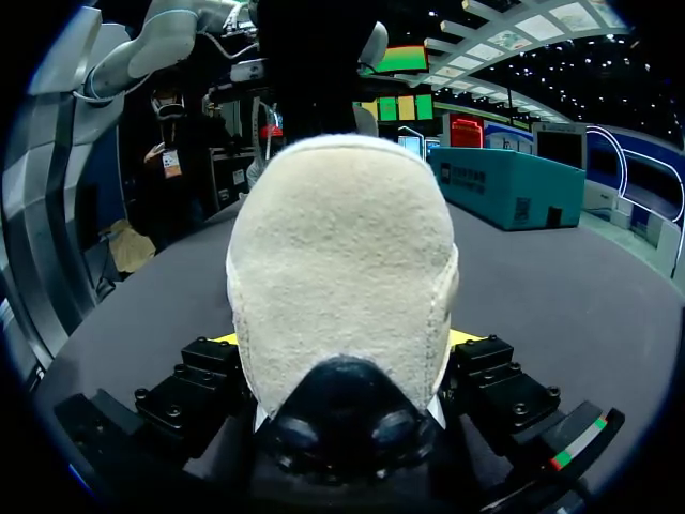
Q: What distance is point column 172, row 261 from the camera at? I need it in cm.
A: That's 27.7 cm.
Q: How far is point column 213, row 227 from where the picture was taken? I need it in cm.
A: The camera is 42.3 cm from point column 213, row 227.
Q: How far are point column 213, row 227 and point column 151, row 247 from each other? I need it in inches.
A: Around 58.6 in.
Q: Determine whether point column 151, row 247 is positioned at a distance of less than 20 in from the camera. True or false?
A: false
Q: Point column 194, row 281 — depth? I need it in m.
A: Around 0.226 m.
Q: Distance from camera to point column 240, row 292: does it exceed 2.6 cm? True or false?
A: true
